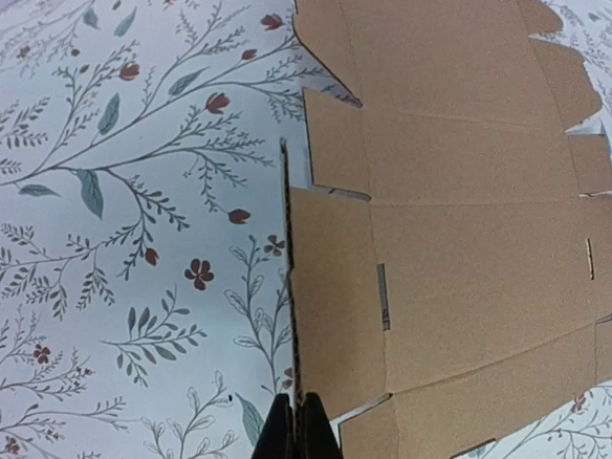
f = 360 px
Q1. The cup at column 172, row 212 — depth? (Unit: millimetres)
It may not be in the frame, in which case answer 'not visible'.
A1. not visible

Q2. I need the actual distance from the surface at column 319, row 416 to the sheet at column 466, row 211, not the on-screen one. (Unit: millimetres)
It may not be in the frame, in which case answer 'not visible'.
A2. 152

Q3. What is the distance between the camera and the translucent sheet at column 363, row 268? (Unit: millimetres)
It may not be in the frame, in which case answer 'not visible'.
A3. not visible

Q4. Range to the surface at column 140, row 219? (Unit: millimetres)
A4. 197

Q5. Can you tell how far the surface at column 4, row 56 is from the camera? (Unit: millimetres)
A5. 214

